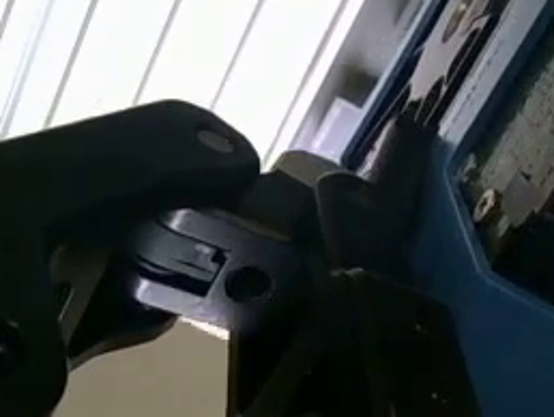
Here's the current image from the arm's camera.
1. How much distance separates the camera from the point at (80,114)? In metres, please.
Around 0.521 m.
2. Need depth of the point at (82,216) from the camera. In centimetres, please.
About 9.4 cm.
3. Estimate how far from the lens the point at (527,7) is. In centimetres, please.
It's about 13.6 cm away.
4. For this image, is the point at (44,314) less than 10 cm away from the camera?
Yes.
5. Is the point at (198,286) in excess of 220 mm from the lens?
No.
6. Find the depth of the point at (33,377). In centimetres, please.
Its depth is about 7.3 cm.
